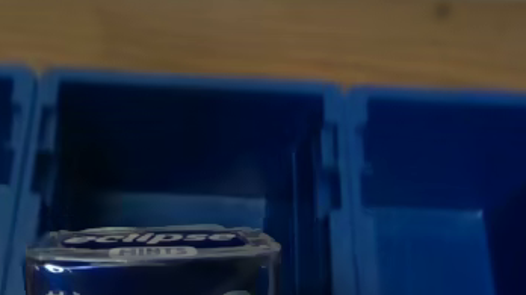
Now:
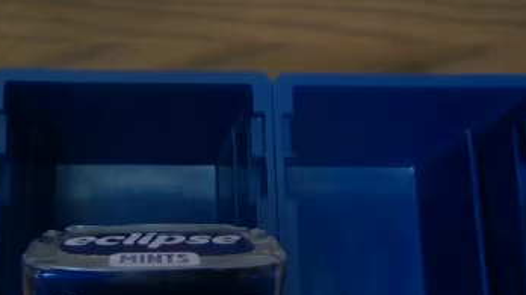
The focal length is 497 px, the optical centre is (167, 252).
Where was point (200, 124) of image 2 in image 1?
[259, 146]
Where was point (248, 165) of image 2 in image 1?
[316, 182]
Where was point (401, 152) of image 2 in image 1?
[473, 192]
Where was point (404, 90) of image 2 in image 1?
[490, 108]
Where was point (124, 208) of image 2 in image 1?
hidden
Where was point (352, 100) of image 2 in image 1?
[430, 120]
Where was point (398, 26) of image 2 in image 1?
[457, 75]
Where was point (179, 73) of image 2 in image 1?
[244, 80]
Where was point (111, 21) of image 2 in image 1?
[162, 59]
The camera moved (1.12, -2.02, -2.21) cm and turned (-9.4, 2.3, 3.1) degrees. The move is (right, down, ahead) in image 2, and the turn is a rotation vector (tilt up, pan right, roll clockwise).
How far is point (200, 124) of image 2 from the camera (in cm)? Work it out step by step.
In image 1: (259, 146)
Lens distortion: small
Corrected for the turn = (259, 146) rotated by (9.4, -2.3, -3.1) degrees = (234, 53)
Disparity in y = 53 - 124 = -71 px
Pixels from centre = 53 - 252 = -199 px
Depth = (focal length * move down - pixels from centre * move ahead) / disparity = (497 * (-2.02) - (-199) * (-2.21)) / (-71) = (-1003.94 - 439.79) / (-71) = -1443.73 / (-71) = 20.3 cm
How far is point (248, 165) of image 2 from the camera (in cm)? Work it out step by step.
In image 1: (316, 182)
Lens distortion: small
Corrected for the turn = (316, 182) rotated by (9.4, -2.3, -3.1) degrees = (293, 90)
Disparity in y = 90 - 165 = -75 px
Pixels from centre = 90 - 252 = -162 px
Depth = (focal length * move down - pixels from centre * move ahead) / disparity = (497 * (-2.02) - (-162) * (-2.21)) / (-75) = (-1003.94 - 358.02) / (-75) = -1361.96 / (-75) = 18.2 cm
